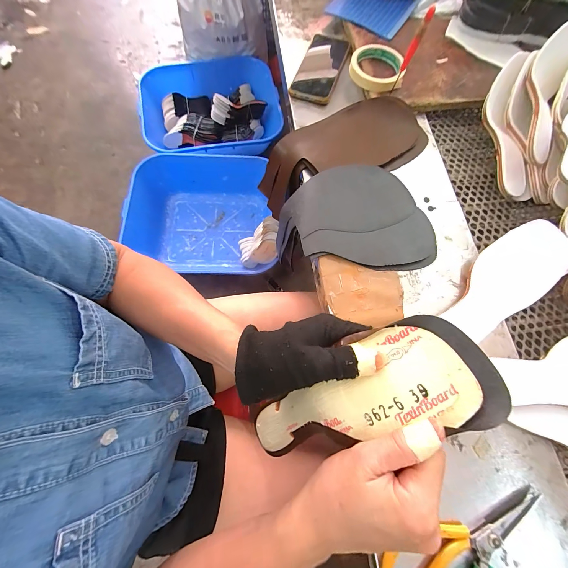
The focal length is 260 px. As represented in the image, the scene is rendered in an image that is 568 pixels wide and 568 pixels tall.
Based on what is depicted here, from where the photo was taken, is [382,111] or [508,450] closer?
[508,450]

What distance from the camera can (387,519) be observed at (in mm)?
156

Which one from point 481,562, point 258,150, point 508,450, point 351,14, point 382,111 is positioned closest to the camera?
point 481,562

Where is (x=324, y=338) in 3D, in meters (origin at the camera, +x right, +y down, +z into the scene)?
(0.033, 0.045, 0.213)

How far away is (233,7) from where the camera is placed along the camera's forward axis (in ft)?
3.611

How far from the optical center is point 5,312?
0.157 m

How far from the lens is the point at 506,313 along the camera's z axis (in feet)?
1.104

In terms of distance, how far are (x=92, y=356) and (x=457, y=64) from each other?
70.5 cm

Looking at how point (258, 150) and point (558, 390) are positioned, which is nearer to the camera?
point (558, 390)

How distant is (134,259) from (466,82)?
2.019 ft

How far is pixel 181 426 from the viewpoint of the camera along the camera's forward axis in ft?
0.935

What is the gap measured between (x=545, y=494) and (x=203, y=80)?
1.737 meters

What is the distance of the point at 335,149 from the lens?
413mm

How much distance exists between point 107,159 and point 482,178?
1.499 meters

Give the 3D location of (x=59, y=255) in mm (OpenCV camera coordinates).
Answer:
(-184, -24, 214)

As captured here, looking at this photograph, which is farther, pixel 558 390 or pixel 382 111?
pixel 382 111

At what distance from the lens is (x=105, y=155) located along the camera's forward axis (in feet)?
4.108

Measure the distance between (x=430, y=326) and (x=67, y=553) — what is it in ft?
0.873

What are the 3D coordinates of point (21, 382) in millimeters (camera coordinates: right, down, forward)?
(-158, 59, 156)

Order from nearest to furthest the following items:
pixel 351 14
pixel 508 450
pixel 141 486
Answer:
pixel 141 486 < pixel 508 450 < pixel 351 14

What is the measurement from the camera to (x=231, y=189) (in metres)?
1.186

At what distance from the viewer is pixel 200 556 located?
0.221 meters

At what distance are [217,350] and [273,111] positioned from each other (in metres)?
1.287
